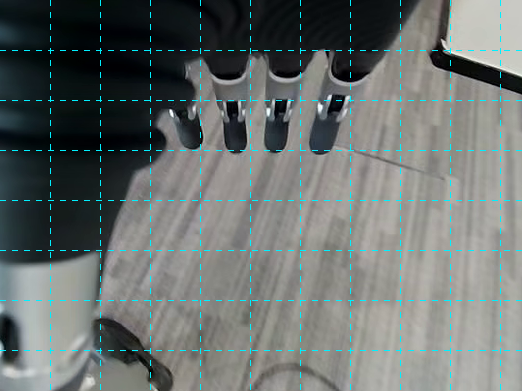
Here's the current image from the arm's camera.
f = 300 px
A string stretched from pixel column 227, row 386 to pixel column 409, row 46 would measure 37.8 in.
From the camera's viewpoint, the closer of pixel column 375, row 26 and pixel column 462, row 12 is pixel column 375, row 26.
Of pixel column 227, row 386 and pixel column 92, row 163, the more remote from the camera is pixel column 227, row 386.
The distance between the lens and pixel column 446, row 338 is 22.8 in.
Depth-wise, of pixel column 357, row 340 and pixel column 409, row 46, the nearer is pixel column 357, row 340.
